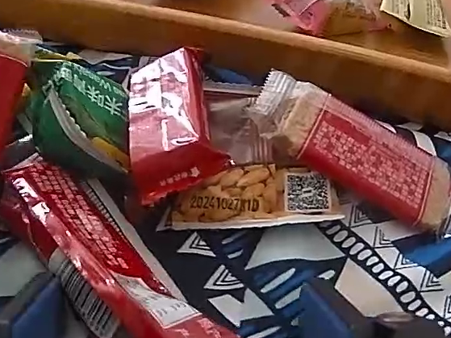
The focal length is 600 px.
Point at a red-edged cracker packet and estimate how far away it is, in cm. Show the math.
Pixel: (169, 139)
Edge pixels: (128, 136), (207, 115)
Apparent span = √((207 − 128)² + (136 − 115)²) = 82 px
Actual span ≈ 2.7 cm
Depth = focal length × actual span / apparent span = 600 × 2.7 / 82 = 19.8 cm
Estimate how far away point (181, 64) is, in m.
0.230
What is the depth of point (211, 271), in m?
0.180
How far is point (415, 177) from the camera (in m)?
0.199
